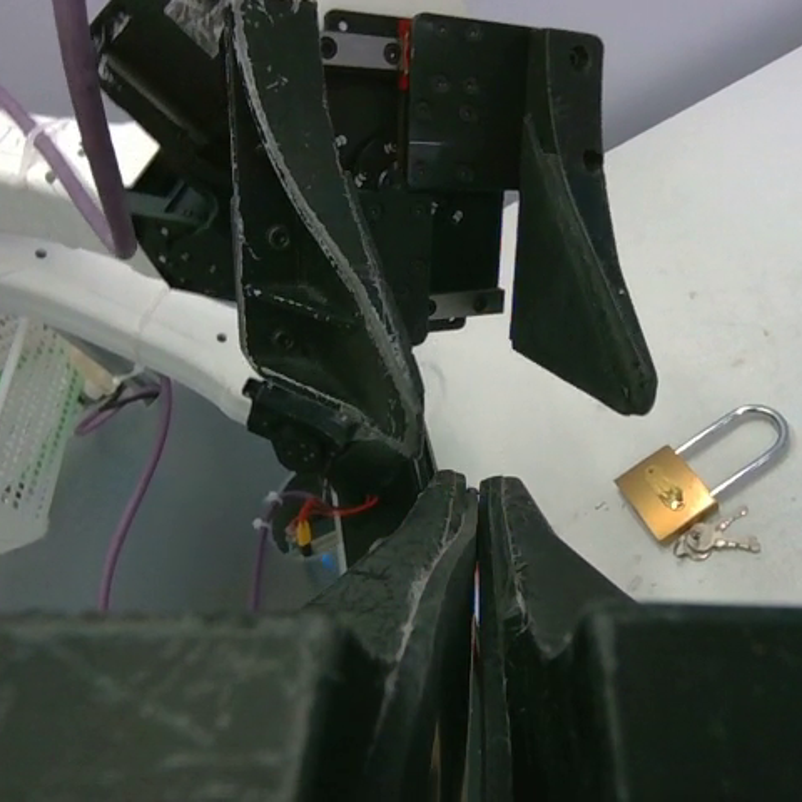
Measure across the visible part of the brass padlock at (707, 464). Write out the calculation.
True size ~ 11.9 cm
Endpoints: (637, 513), (780, 415)
Size in pixels = sqrt((780 - 637)**2 + (513 - 415)**2) = 173 px
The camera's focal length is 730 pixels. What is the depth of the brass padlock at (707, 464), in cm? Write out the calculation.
Distance = focal length * true size / size in pixels = 730 * 11.9 / 173 = 50.2 cm
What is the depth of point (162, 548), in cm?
65.9
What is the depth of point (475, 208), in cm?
24.4
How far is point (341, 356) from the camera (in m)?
0.196
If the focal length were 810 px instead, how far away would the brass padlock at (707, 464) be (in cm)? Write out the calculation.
Distance = focal length * true size / size in pixels = 810 * 11.9 / 173 = 55.7 cm
